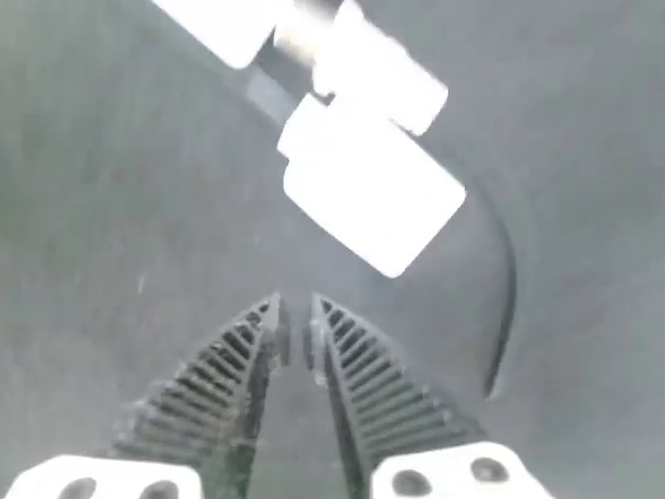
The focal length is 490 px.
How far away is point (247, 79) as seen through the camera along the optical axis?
0.504 ft

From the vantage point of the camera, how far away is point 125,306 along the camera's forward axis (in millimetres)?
178

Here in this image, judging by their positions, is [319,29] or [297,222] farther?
[297,222]

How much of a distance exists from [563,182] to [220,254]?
0.12 metres

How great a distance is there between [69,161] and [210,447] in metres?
0.12

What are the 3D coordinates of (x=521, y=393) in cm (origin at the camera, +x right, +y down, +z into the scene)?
(8.1, 6.1, 21.3)

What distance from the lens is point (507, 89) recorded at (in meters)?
0.16

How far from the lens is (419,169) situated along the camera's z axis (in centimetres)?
16.2

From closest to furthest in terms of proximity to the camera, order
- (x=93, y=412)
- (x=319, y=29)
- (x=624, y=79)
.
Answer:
1. (x=319, y=29)
2. (x=624, y=79)
3. (x=93, y=412)

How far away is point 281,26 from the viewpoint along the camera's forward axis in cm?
14.1

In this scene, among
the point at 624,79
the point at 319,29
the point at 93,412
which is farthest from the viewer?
the point at 93,412

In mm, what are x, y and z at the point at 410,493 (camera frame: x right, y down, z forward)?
(12, 37, 75)

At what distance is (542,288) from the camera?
0.637ft

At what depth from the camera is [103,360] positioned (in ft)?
0.61

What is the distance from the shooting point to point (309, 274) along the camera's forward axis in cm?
18.2

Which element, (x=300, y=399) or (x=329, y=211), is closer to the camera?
(x=329, y=211)

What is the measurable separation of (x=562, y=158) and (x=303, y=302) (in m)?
0.11

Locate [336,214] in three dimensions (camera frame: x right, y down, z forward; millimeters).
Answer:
(1, -11, 163)

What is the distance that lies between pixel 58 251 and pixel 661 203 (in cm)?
21.7

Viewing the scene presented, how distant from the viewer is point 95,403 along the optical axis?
0.19 metres

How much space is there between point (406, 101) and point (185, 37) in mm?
70

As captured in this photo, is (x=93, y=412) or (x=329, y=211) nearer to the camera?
(x=329, y=211)

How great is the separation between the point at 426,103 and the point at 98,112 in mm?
102
